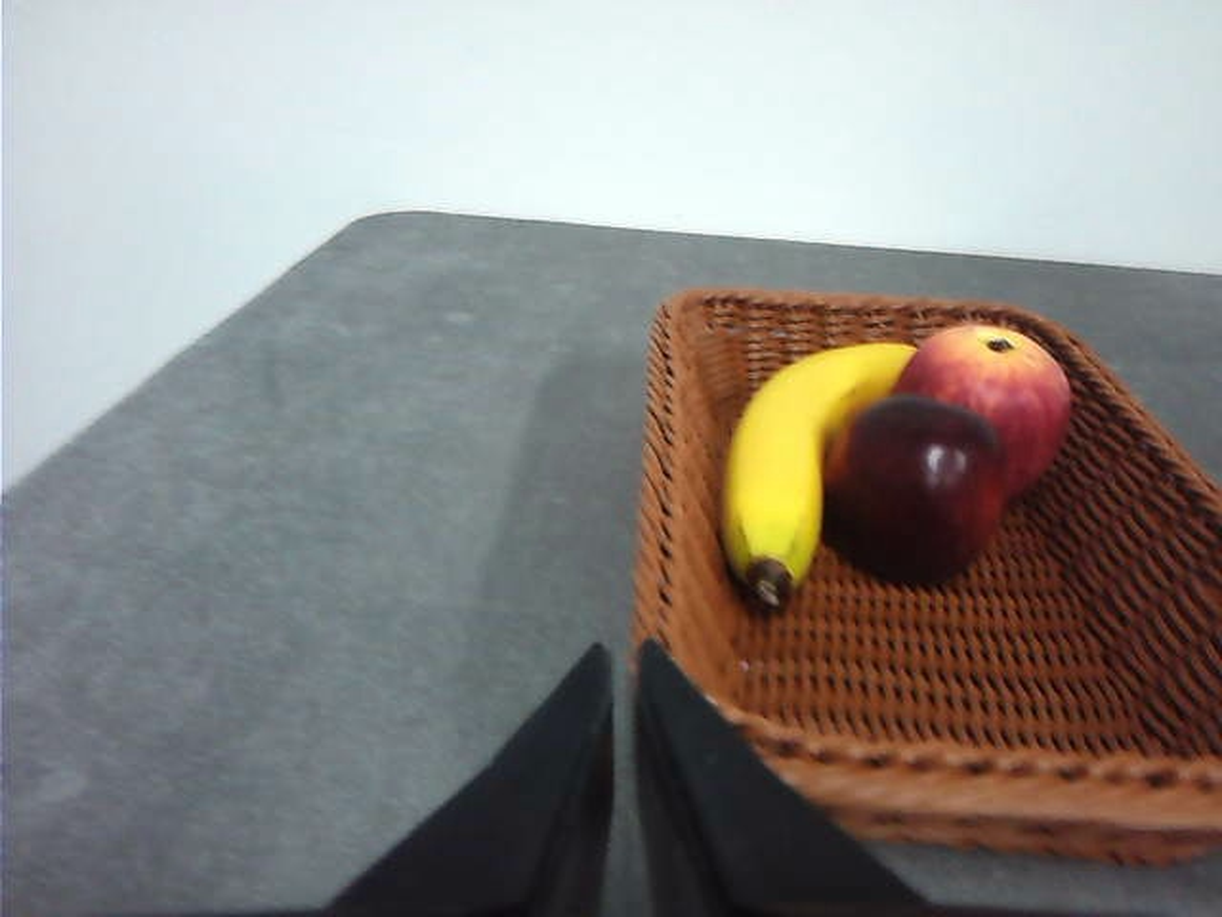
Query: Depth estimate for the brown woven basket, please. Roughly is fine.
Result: 0.28 metres.
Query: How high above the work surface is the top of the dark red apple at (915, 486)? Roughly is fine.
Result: 0.07 metres.
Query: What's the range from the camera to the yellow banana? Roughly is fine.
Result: 0.30 metres.
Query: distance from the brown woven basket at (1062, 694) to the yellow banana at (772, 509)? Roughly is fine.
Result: 0.11 metres.
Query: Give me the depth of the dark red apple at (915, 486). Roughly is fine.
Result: 0.30 metres.
